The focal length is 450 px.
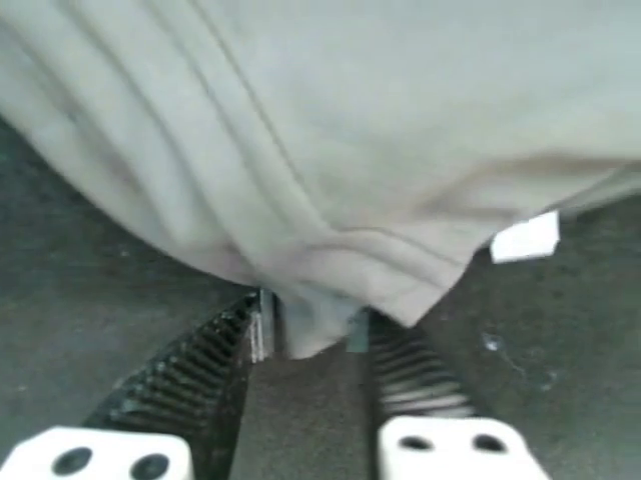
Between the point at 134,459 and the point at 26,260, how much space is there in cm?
7.9

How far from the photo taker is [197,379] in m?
0.119

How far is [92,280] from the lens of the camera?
140mm

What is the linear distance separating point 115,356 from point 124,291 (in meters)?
0.024

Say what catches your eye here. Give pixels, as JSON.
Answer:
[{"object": "grey shirt", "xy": [331, 150]}, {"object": "small white tag", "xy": [526, 239]}]

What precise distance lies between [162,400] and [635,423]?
0.479 ft

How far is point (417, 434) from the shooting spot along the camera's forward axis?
0.098m

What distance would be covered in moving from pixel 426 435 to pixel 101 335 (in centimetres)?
10.4

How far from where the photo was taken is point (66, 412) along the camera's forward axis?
15.7 centimetres

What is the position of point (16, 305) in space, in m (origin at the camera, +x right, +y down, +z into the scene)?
(-0.092, 0.022, 0.143)

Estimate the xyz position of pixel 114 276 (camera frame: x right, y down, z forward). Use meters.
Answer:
(-0.059, 0.013, 0.139)

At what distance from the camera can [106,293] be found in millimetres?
141

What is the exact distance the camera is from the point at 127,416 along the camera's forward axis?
0.340ft

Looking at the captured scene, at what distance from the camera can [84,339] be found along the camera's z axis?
14.7 cm

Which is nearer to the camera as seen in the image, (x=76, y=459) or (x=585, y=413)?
(x=76, y=459)

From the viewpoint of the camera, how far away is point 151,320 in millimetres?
144

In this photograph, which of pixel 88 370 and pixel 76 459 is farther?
pixel 88 370
